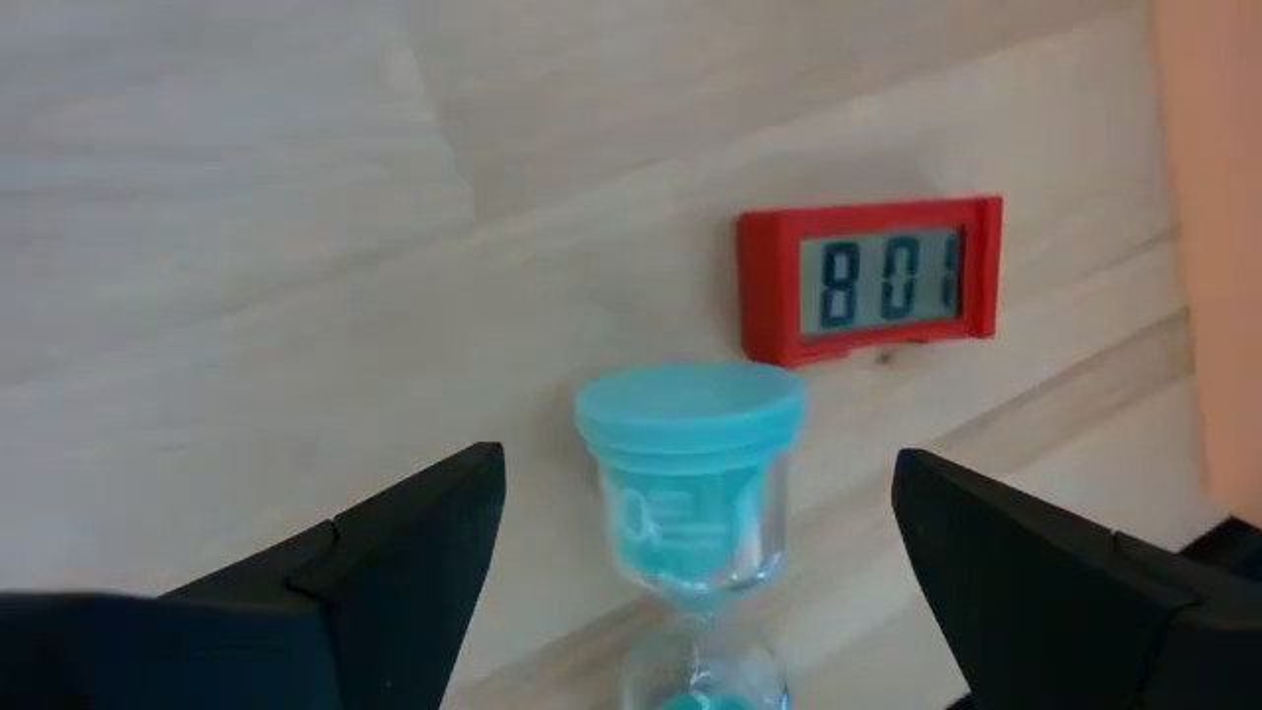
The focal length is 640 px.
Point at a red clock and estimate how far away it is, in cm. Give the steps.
Location: (870, 275)
Opposite edges: (867, 206), (876, 344)
Apparent size = √((876 - 867)² + (344 - 206)²) = 138 px
Actual size ≈ 3.2 cm
Depth = focal length × actual size / apparent size = 640 × 3.2 / 138 = 14.8 cm
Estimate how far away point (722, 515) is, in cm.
12.1
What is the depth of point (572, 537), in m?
0.145
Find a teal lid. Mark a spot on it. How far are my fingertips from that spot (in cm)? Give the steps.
Where the fingertips would meet: at (695, 472), depth ≈ 11.0 cm
Teal lid: at (681, 407), depth ≈ 12.2 cm
Ahead = object depth - fingertip depth = 12.2 - 11.0 = 1.2 cm
Right of the fingertips ≈ -0.2 cm
Down from the fingertips ≈ -1.0 cm
Straight-line distance = √(ahead² + right² + down²) = √(1.2² + (-0.2)² + (-1.0)²) = 1.6 cm
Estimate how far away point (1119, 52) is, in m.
0.177
